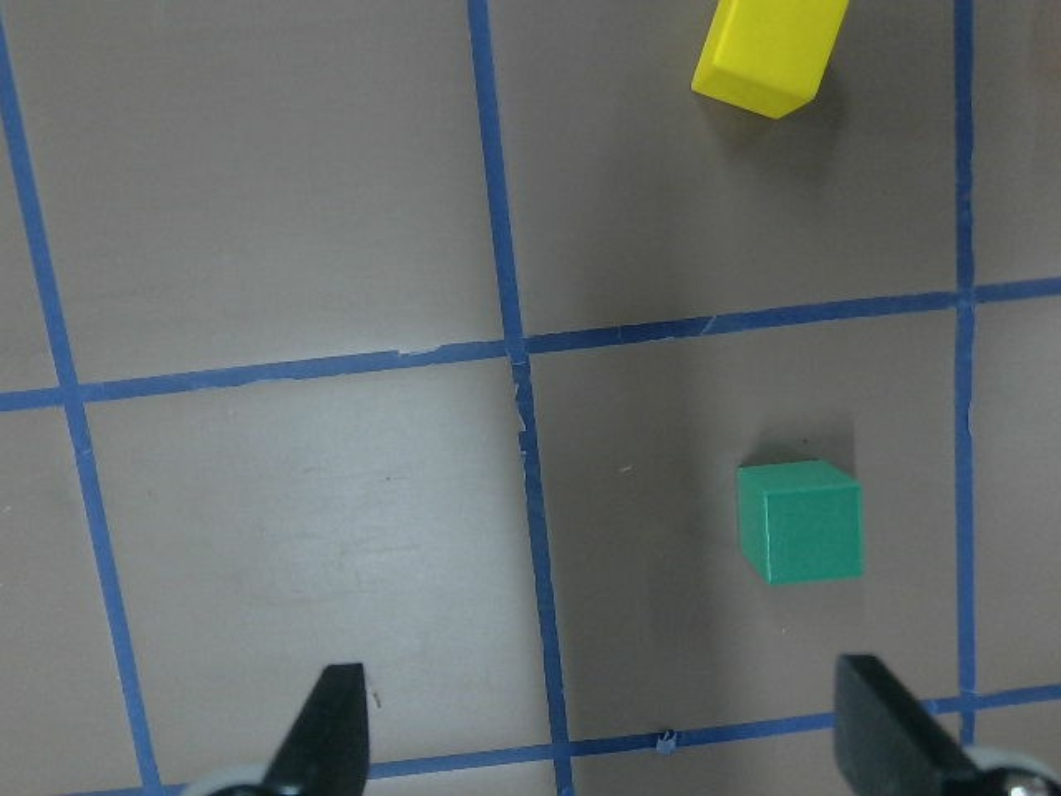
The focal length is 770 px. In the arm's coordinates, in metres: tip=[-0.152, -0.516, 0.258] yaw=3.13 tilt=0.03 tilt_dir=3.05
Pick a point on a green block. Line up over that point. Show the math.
Green block: at (801, 506)
Where the gripper would land: (548, 450)
Gap right in the image: about 0.122 m
Gap up in the image: about -0.022 m
Image right, in the arm's axes = (cos(yaw), sin(yaw)) = (cos(3.13), sin(3.13)) = (-1.000, 0.012)
Image up, in the arm's axes = (-sin(yaw), cos(yaw)) = (-0.012, -1.000)
Move = gap right * image right + gap up * image up = 0.122 * (-1.000, 0.012) + (-0.022) * (-0.012, -1.000) = (-0.122, 0.023) m
New position = tip + move = (-0.152, -0.516) + (-0.122, 0.023) = (-0.274, -0.493) m
Length of the move = sqrt((-0.122)^2 + 0.023^2) = 0.124 m
Lined up before the move (within 0.02 m)? 0.124 >= 0.02, so no
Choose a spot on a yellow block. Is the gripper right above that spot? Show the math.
Yellow block: at (768, 48)
Where the gripper would land: (548, 450)
Gap right in the image: about 0.099 m
Gap up in the image: about 0.191 m
Image right, in the arm's axes = (cos(yaw), sin(yaw)) = (cos(3.13), sin(3.13)) = (-1.000, 0.012)
Image up, in the arm's axes = (-sin(yaw), cos(yaw)) = (-0.012, -1.000)
Move = gap right * image right + gap up * image up = 0.099 * (-1.000, 0.012) + 0.191 * (-0.012, -1.000) = (-0.101, -0.190) m
New position = tip + move = (-0.152, -0.516) + (-0.101, -0.190) = (-0.253, -0.706) m
Length of the move = sqrt((-0.101)^2 + (-0.190)^2) = 0.215 m
Lined up (within 0.02 m)? 0.215 >= 0.02, so no
